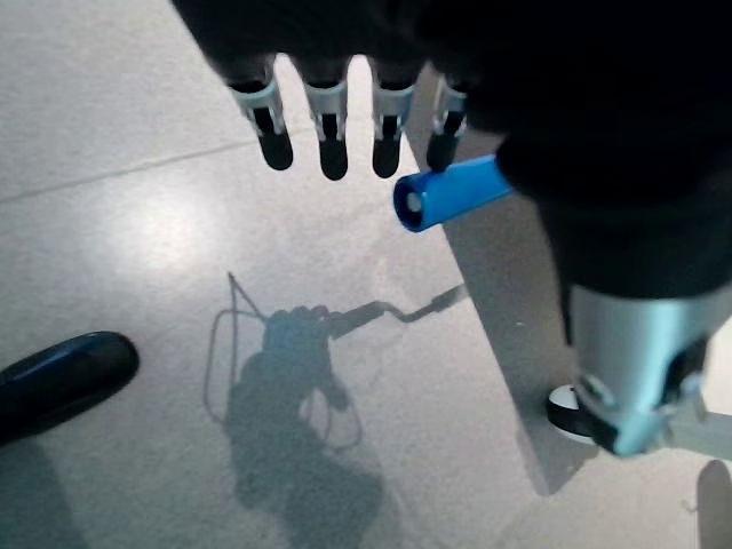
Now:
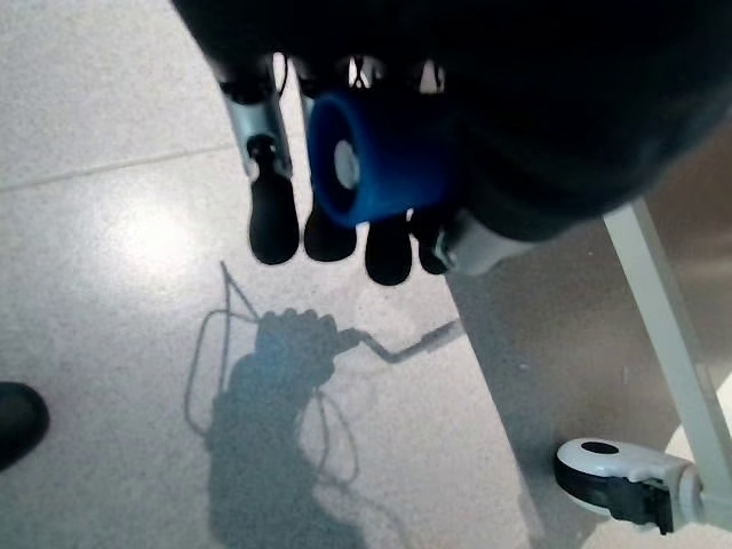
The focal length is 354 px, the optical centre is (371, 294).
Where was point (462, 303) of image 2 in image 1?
[466, 270]
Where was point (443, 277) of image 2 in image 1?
[449, 248]
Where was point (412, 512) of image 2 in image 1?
[427, 441]
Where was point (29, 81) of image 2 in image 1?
[106, 90]
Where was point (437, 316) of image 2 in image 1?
[444, 281]
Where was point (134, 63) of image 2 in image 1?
[187, 71]
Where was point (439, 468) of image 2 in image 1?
[448, 406]
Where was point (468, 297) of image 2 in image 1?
[470, 265]
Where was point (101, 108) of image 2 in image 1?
[164, 111]
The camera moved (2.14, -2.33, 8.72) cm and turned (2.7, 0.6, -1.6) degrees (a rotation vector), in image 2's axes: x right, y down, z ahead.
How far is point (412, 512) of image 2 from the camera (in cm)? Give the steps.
In image 1: (427, 441)
Lens distortion: small
Without the rotation = (427, 441) rotated by (-2.7, -0.6, 1.6) degrees = (420, 462)
Parallax in y = 462 − 512 = -50 px
Pixels from centre = 462 − 294 = 168 px
Depth = (focal length × move down − pixels from centre × move ahead) / parallax = (354 × (-2.33) − 168 × 8.72) / (-50) = (-824.82 − 1464.96) / (-50) = -2289.78 / (-50) = 45.8 cm
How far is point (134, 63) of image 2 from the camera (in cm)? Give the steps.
In image 1: (187, 71)
Lens distortion: small
Without the rotation = (187, 71) rotated by (-2.7, -0.6, 1.6) degrees = (193, 88)
Parallax in x = 193 − 134 = 59 px
Pixels from centre = 193 − 371 = -178 px
Depth = (focal length × move right − pixels from centre × move ahead) / parallax = (354 × 2.14 − (-178) × 8.72) / 59 = (757.56 − (-1552.16)) / 59 = 2309.72 / 59 = 39.1 cm
